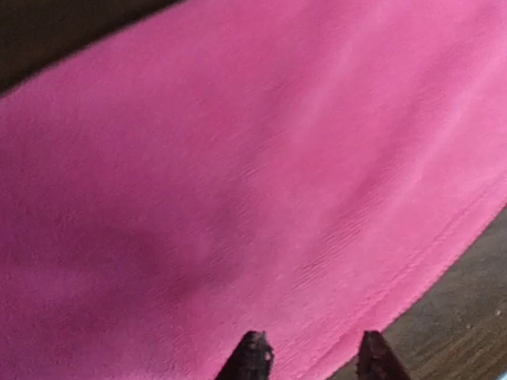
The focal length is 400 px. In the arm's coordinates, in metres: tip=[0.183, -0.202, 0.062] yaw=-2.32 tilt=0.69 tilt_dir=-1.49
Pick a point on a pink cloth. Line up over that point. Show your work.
Pink cloth: pixel (273, 158)
Where the gripper would land: (251, 300)
Offset right in the image ≈ 0.007 m
Offset up in the image ≈ 0.051 m
Image right, in the arm's axes = (cos(yaw), sin(yaw)) = (cos(-2.32), sin(-2.32)) = (-0.681, -0.732)
Image up, in the arm's axes = (-sin(yaw), cos(yaw)) = (0.732, -0.681)
Move = offset right × image right + offset up × image up = 0.007 × (-0.681, -0.732) + 0.051 × (0.732, -0.681) = (0.033, -0.040) m
Target = tip + move = (0.183, -0.202) + (0.033, -0.040) = (0.216, -0.242) m
Length of the move = √(0.033² + (-0.040)²) = 0.052 m
Lined up already (within 0.02 m)? 0.052 ≥ 0.02, so no
